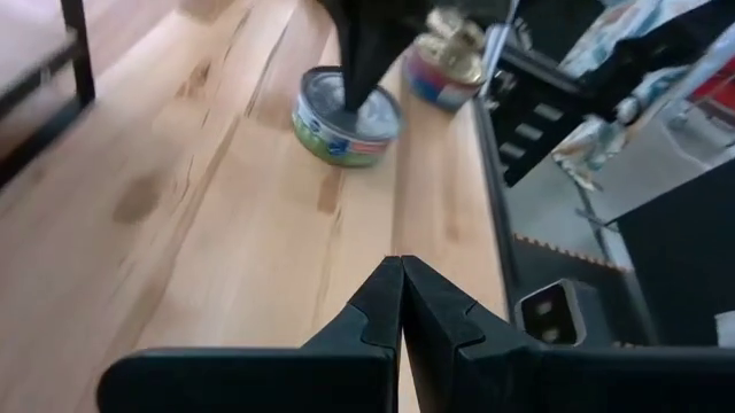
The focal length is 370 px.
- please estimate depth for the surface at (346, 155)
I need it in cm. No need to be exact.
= 28
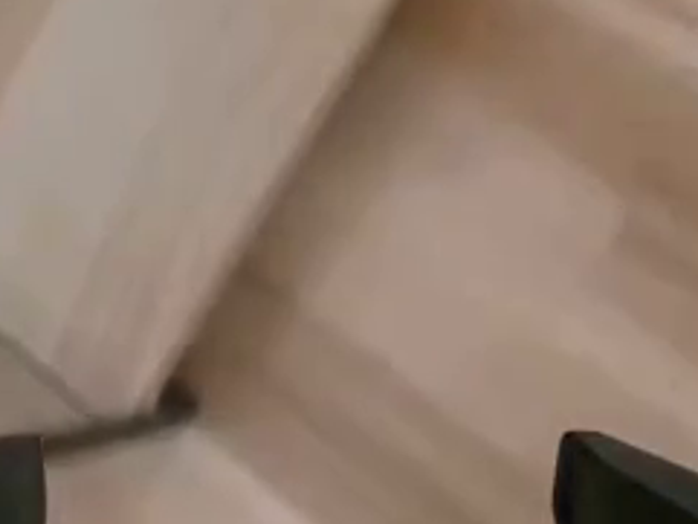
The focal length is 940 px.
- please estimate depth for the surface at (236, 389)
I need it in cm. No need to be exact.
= 30
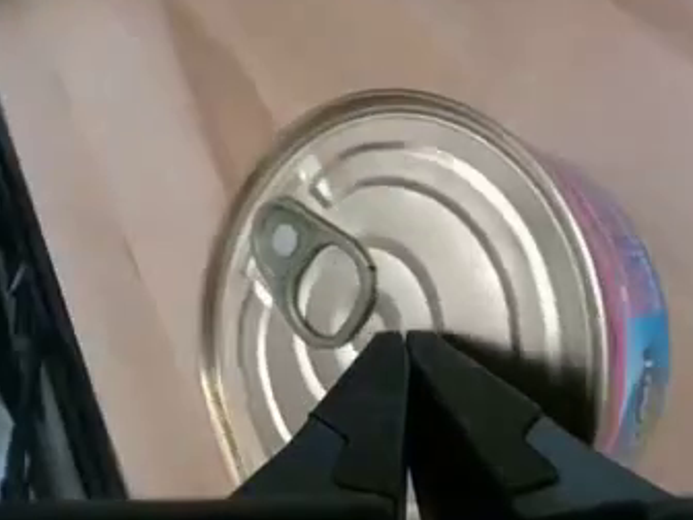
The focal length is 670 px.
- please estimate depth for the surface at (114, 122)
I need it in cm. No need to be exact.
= 26
